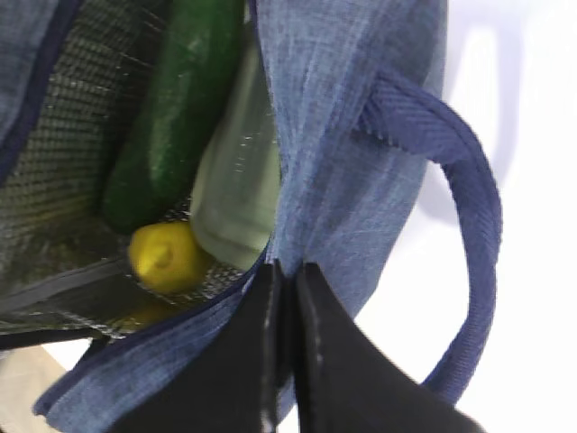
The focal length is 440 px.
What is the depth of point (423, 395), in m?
0.065
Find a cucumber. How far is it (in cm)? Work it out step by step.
Position in the image: (176, 108)
Edge pixels: (144, 102), (214, 128)
Size in pixels = √((214 − 144)² + (128 − 102)²) = 75 px
Real size ≈ 3.3 cm
Distance from the camera = focal length × real size ÷ size in pixels = 440 × 3.3 ÷ 75 = 19.4 cm
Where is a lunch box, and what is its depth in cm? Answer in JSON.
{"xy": [236, 180], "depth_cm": 21.0}
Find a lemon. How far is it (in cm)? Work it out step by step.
Position in the image: (164, 257)
Edge pixels: (146, 226), (190, 291)
Size in pixels = √((190 − 146)² + (291 − 226)²) = 78 px
Real size ≈ 4.0 cm
Distance from the camera = focal length × real size ÷ size in pixels = 440 × 4.0 ÷ 78 = 22.6 cm
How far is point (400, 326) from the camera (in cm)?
27.8
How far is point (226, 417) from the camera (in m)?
0.058
